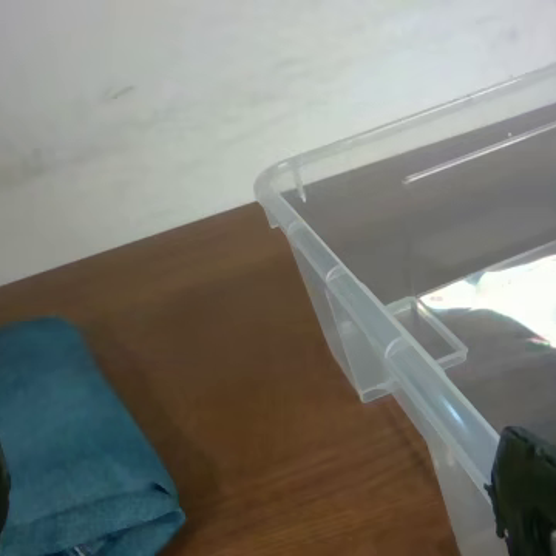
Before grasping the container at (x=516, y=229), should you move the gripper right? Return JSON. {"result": true}
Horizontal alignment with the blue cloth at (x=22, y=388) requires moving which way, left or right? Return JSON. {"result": "left"}
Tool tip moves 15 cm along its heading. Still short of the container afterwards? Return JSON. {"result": true}
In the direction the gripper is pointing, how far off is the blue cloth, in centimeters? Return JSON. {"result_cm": 19.5}
